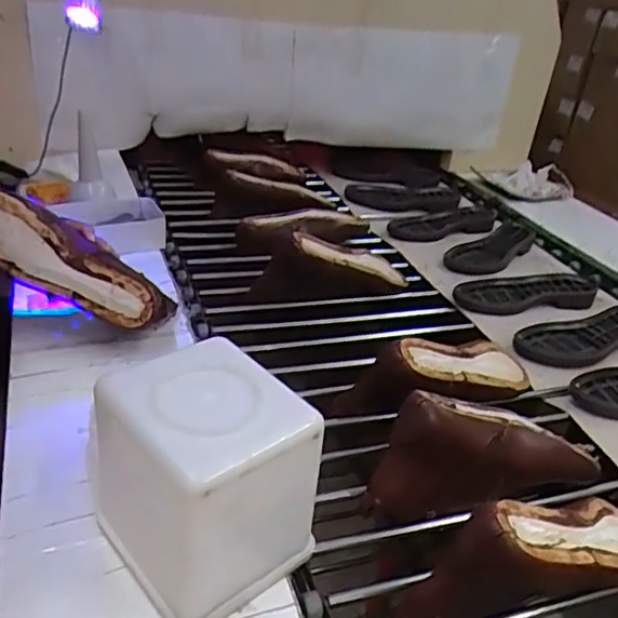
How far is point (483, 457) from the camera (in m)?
0.641
